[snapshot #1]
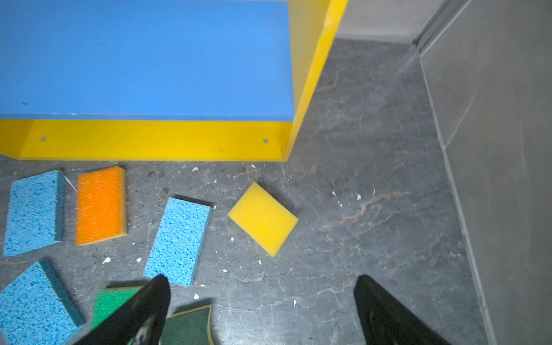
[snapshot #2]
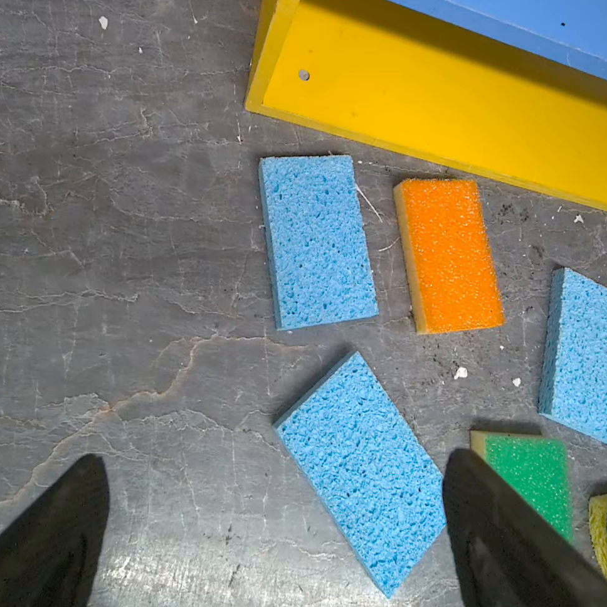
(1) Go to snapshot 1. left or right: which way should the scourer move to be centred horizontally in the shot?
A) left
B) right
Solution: B
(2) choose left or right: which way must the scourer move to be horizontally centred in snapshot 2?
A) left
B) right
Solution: A
